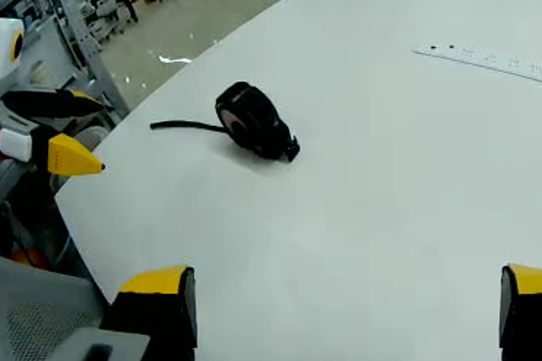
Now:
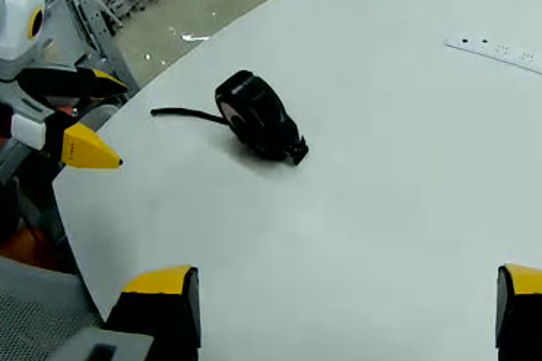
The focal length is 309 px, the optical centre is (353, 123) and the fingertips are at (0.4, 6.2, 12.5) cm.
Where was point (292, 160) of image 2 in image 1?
[287, 157]
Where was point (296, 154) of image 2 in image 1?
[290, 153]
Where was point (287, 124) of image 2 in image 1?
[280, 127]
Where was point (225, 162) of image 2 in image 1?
[225, 169]
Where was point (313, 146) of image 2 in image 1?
[304, 149]
